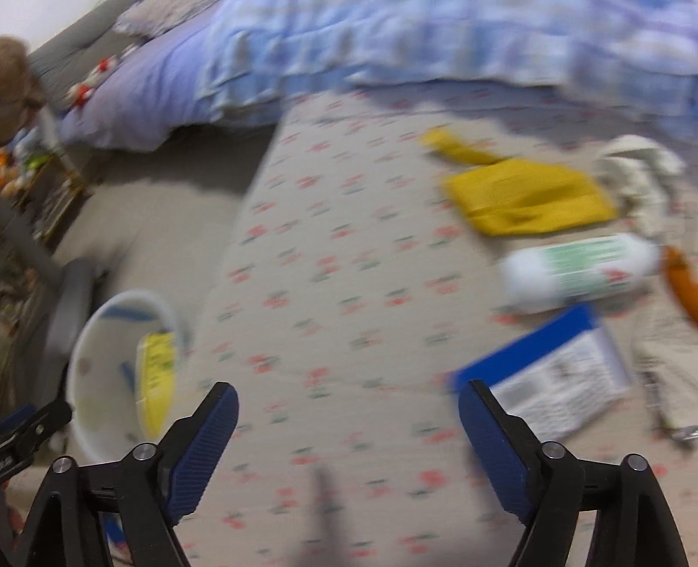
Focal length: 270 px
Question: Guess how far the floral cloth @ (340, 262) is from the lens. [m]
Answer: 0.227 metres.

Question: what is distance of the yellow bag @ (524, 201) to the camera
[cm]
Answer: 18.4 centimetres.

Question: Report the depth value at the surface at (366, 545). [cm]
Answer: 14.0 centimetres.

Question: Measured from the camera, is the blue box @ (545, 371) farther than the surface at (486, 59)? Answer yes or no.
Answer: No.

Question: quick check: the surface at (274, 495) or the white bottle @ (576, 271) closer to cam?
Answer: The white bottle @ (576, 271).

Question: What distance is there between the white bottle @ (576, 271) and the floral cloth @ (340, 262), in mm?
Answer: 160 millimetres.

